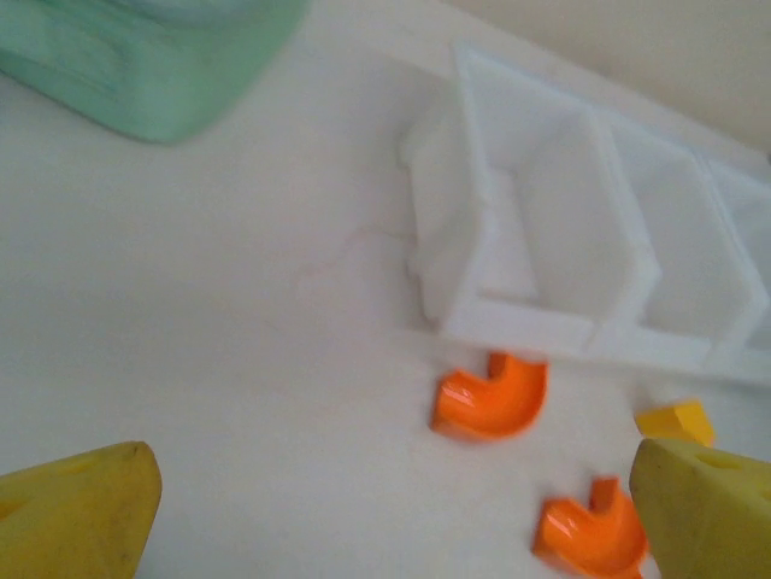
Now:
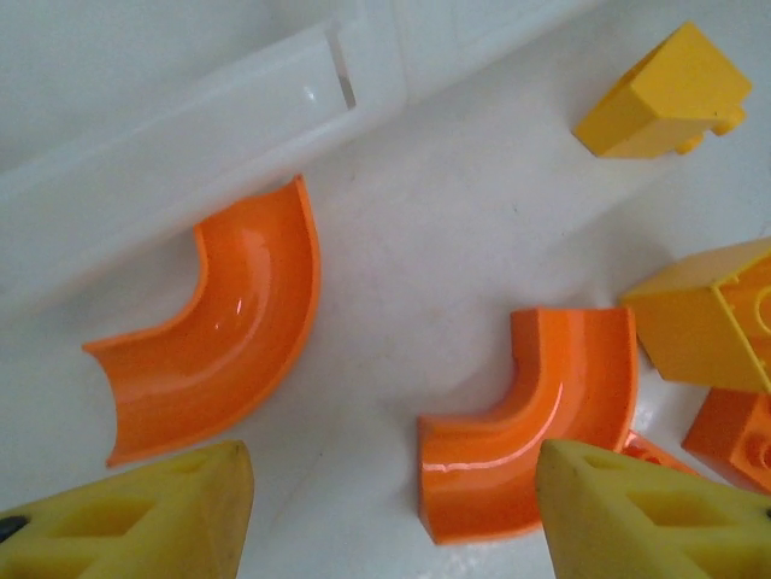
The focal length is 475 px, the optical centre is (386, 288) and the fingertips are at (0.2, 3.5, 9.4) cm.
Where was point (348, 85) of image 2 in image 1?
[589, 342]
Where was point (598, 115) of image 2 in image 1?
[651, 416]
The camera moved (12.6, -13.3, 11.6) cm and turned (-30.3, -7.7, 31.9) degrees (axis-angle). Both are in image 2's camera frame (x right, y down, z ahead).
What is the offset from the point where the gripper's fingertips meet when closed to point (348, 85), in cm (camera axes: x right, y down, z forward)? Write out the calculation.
Match in image 1: (589, 342)
Lens distortion: small
Without the rotation = (589, 342) rotated by (30.3, 7.7, -31.9) degrees = (626, -88)
Parallax in x = 626 - 348 = 278 px
Pixels from centre = 626 - 386 = 240 px
Depth = (focal length × move right - pixels from centre × move ahead) / parallax = (475 × 12.6 - 240 × 11.6) / 278 = (5985 - 2784) / 278 = 3201 / 278 = 11.5 cm
Right of the camera = (x - centre x) × depth / focal length = (348 - 386) × 11.5 / 475 = -0.9 cm
Down from the camera = (y - centre y) × depth / focal length = (85 - 288) × 11.5 / 475 = -4.9 cm
Offset = (right, down, depth) - fingertips = (-0.9, -4.9, 11.5) - (0.2, 3.5, 9.4) = (-1.1, -8.4, 2.1) cm
Between the fingers? no
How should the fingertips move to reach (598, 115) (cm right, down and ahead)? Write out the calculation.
Match in image 1: (651, 416)
Lens distortion: small
Without the rotation = (651, 416) rotated by (30.3, 7.7, -31.9) degrees = (727, -43)
Parallax in y = -43 - 115 = -158 px
Pixels from centre = -43 - 288 = -331 px
Depth = (focal length × move down - pixels from centre × move ahead) / parallax = (475 × (-13.3) - (-331) × 11.6) / (-158) = (-6317.5 - (-3839.6)) / (-158) = -2477.9 / (-158) = 15.7 cm
Right of the camera = (x - centre x) × depth / focal length = (598 - 386) × 15.7 / 475 = 7.0 cm
Down from the camera = (y - centre y) × depth / focal length = (115 - 288) × 15.7 / 475 = -5.7 cm
Offset = (right, down, depth) - fingertips = (7.0, -5.7, 15.7) - (0.2, 3.5, 9.4) = (6.8, -9.2, 6.3) cm
Between the fingers? no
